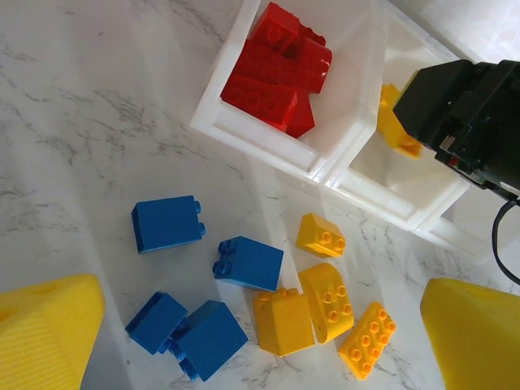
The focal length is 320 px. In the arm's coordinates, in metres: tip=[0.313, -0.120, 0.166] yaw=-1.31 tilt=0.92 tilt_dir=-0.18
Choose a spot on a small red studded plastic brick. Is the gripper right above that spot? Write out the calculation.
Small red studded plastic brick: pixel (275, 30)
Spot straight below the gripper: (156, 287)
Gap right in the picture ≈ 0.071 m
Gap up in the picture ≈ 0.221 m
Picture right, in the arm's axes = (cos(yaw), sin(yaw)) = (cos(-1.31), sin(-1.31)) = (0.258, -0.966)
Picture up, in the arm's axes = (-sin(yaw), cos(yaw)) = (0.966, 0.258)
Move = gap right × picture right + gap up × picture up = 0.071 × (0.258, -0.966) + 0.221 × (0.966, 0.258) = (0.232, -0.012) m
Target = tip + move = (0.313, -0.120) + (0.232, -0.012) = (0.545, -0.132) m
Distance to move = √(0.232² + (-0.012)²) = 0.232 m
Lined up (within 0.02 m)? 0.232 ≥ 0.02, so no
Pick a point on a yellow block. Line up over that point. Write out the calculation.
Yellow block: pixel (360, 351)
Spot straight below the gripper: (156, 287)
Gap right in the picture ≈ 0.178 m
Gap up in the picture ≈ -0.053 m
Picture right, in the arm's axes = (cos(yaw), sin(yaw)) = (cos(-1.31), sin(-1.31)) = (0.258, -0.966)
Picture up, in the arm's axes = (-sin(yaw), cos(yaw)) = (0.966, 0.258)
Move = gap right × picture right + gap up × picture up = 0.178 × (0.258, -0.966) + (-0.053) × (0.966, 0.258) = (-0.005, -0.186) m
Target = tip + move = (0.313, -0.120) + (-0.005, -0.186) = (0.308, -0.306) m
Distance to move = √((-0.005)² + (-0.186)²) = 0.186 m
Already lined up (within 0.02 m)? 0.186 ≥ 0.02, so no
